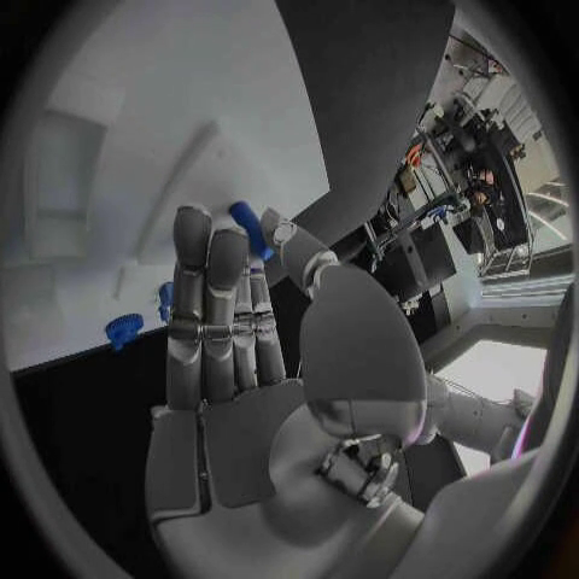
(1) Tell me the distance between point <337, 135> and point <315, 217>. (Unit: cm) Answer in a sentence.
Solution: Between point <337, 135> and point <315, 217>, the distance is 15.2 cm.
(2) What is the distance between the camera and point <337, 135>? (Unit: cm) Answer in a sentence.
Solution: The range from the camera to point <337, 135> is 11.7 cm.
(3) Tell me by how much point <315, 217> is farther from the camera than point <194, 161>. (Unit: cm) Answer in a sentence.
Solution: Seen from the camera, point <315, 217> lies further off than point <194, 161> by about 19.4 cm.
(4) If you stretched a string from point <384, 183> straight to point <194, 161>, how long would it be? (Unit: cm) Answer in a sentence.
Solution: The distance separating point <384, 183> and point <194, 161> is roughly 34.1 cm.
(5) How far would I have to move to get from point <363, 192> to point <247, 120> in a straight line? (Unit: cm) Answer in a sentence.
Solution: The straight-line distance between point <363, 192> and point <247, 120> is 26.4 cm.
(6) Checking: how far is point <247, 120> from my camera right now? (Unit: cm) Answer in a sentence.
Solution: Point <247, 120> appears at a camera distance of 7.1 cm.
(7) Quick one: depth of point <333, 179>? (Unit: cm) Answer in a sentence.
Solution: In camera coordinates, point <333, 179> has a depth of 18.1 cm.
